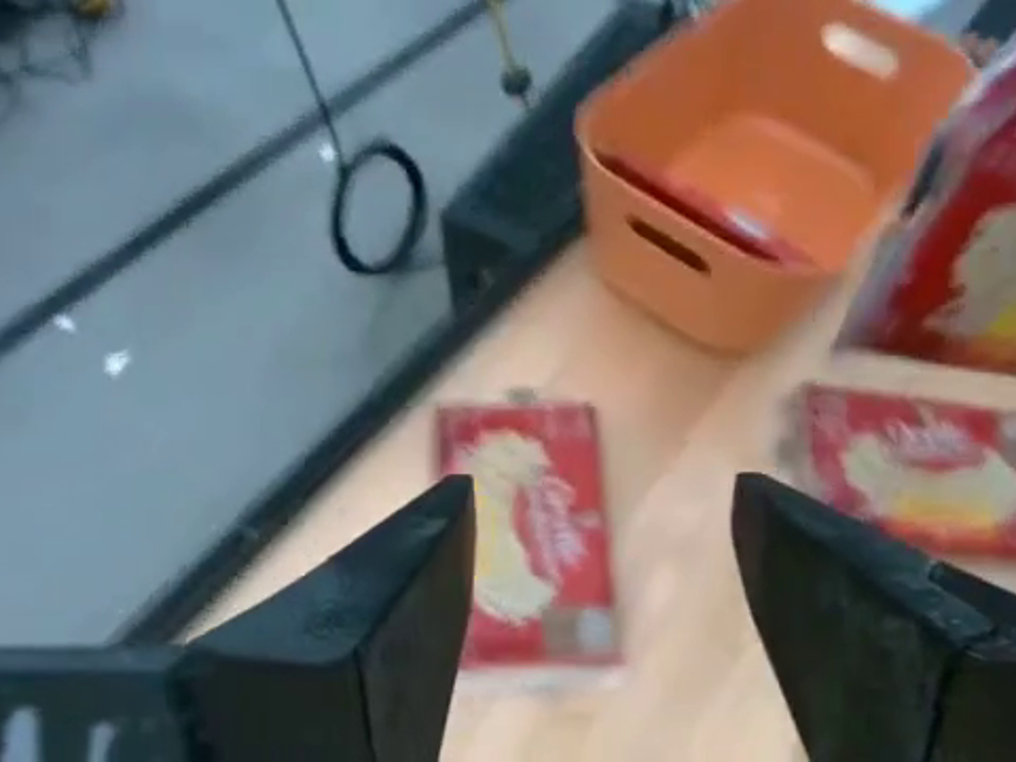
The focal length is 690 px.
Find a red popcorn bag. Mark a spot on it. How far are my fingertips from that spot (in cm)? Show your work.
Where the fingertips would meet: pixel (610, 507), depth ≈ 11.0 cm
Red popcorn bag: pixel (525, 528), depth ≈ 40.1 cm
Forward = object depth - fingertip depth = 40.1 - 11.0 = 29.1 cm
Right of the fingertips ≈ -2.2 cm
Down from the fingertips ≈ 6.3 cm
Distance = √(forward² + right² + down²) = √(29.1² + (-2.2)² + 6.3²) = 29.9 cm
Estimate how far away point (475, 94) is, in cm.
184.2
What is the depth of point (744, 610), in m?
0.398
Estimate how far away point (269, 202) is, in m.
1.634
